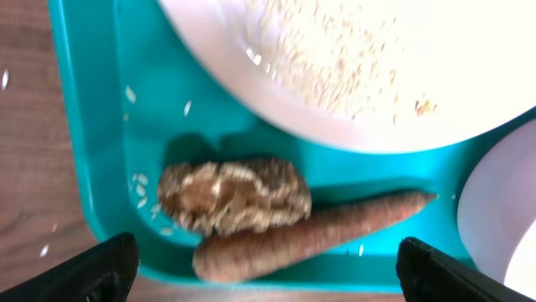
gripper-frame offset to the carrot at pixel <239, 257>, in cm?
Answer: Left by 1.3 cm / down by 2.8 cm / forward by 2.1 cm.
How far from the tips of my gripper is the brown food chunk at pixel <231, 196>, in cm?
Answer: About 3.3 cm.
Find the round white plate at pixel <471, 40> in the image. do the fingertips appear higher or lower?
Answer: Lower.
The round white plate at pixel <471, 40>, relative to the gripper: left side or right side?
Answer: Right.
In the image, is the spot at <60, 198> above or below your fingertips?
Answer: Above.
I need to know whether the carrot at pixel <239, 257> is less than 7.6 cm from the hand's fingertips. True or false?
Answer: True.
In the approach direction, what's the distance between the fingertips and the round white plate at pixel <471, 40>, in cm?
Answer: About 4.9 cm.
